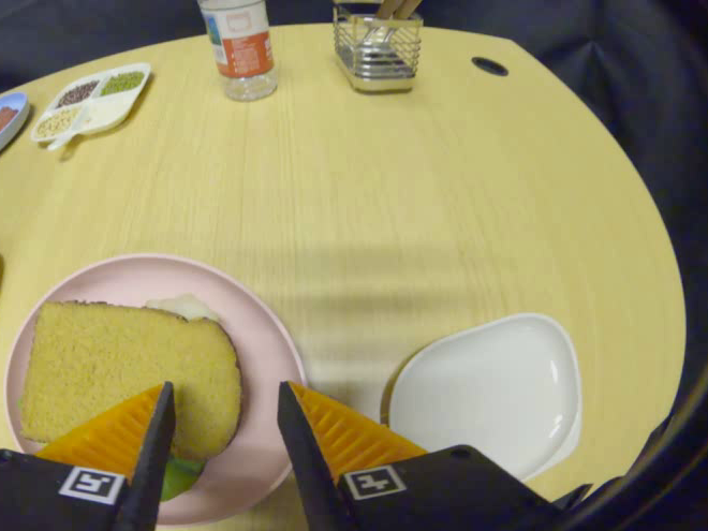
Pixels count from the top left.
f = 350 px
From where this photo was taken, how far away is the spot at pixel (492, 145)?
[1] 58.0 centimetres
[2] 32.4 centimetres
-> 2
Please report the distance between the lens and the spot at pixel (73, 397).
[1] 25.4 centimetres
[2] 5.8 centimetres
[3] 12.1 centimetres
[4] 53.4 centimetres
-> 3
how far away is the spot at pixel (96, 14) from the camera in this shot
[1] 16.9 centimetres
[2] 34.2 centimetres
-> 2
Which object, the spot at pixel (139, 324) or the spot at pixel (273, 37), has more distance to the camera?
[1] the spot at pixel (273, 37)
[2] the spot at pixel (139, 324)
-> 1
